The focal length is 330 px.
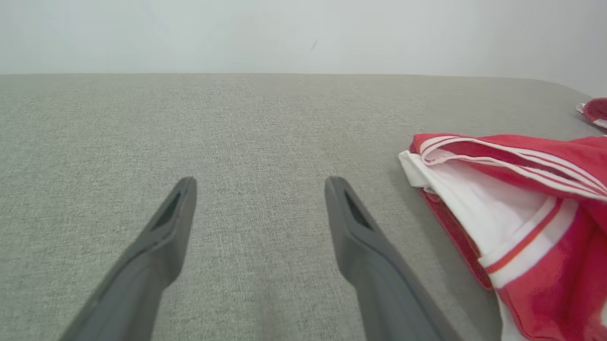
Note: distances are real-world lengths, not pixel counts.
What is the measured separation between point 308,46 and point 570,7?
21.02 inches

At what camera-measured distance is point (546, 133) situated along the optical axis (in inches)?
14.90

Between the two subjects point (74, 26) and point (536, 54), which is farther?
point (536, 54)

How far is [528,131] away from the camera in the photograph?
0.37 meters

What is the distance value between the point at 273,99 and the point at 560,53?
725 mm

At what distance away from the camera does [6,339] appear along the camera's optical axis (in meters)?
0.11

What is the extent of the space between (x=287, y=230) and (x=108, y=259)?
0.319 feet

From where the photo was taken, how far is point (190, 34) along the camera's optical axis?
47.1 cm

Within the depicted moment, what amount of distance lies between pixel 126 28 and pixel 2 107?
25.2 cm

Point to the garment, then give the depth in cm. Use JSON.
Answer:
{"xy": [560, 231], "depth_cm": 19.2}

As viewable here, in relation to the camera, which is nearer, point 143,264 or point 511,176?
point 143,264

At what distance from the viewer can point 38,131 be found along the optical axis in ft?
0.70

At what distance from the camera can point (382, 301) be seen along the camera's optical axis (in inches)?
2.84

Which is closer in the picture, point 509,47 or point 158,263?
point 158,263

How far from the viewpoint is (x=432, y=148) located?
0.790ft

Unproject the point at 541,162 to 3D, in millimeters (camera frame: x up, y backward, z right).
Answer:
(5, -218, 147)

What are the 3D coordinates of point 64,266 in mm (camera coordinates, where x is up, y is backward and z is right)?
(-48, -140, -117)

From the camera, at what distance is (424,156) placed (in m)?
0.24
